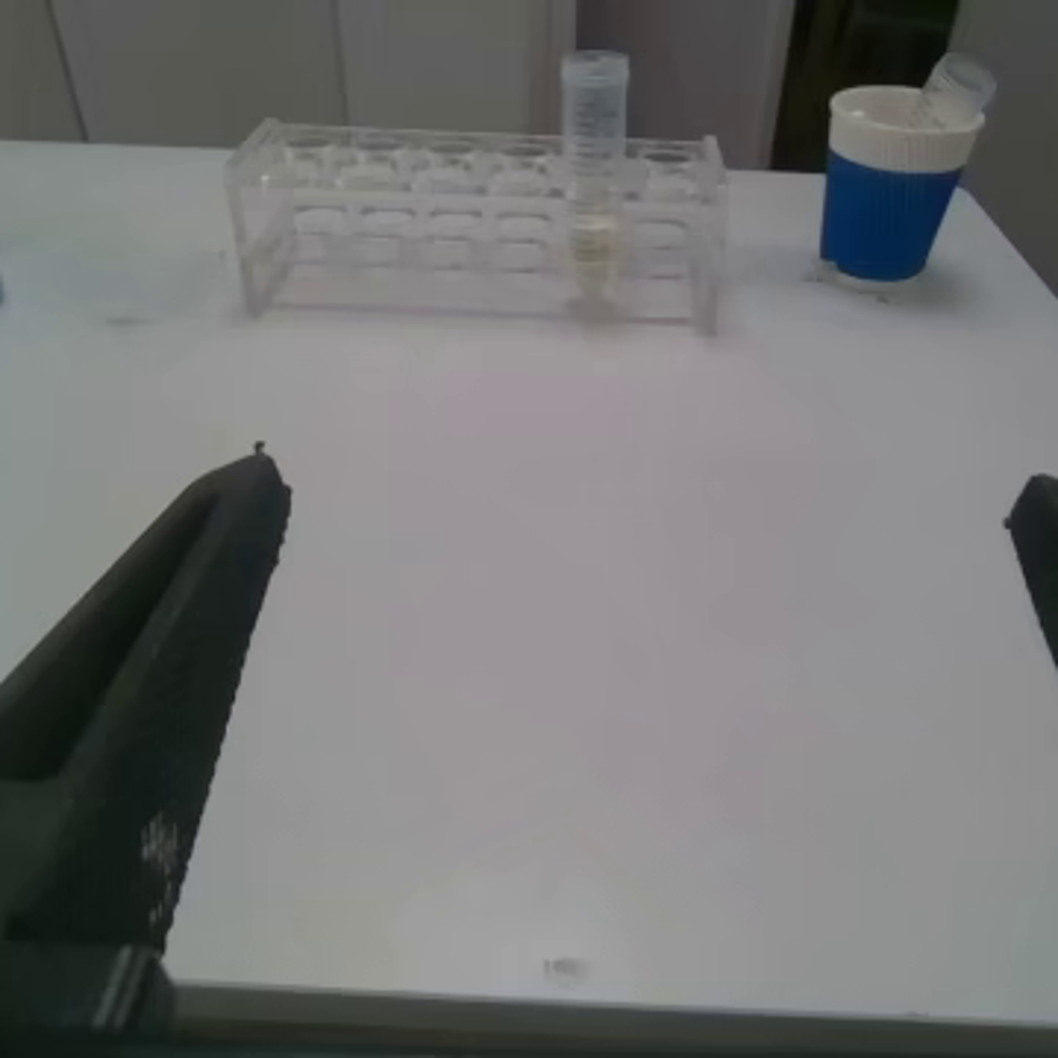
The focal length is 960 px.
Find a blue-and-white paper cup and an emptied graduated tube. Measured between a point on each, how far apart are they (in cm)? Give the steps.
Blue-and-white paper cup: at (900, 157), depth ≈ 47.2 cm
Emptied graduated tube: at (592, 69), depth ≈ 42.5 cm
Difference in the image plane ≈ 15.6 cm
Depth difference = 47.2 - 42.5 = 4.7 cm
Total distance = sqrt(difference in the image plane^2 + depth difference^2) = sqrt(15.6^2 + 4.7^2) = 16.3 cm
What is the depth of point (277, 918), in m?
0.24
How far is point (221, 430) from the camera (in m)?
0.40
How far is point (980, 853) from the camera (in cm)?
25.9
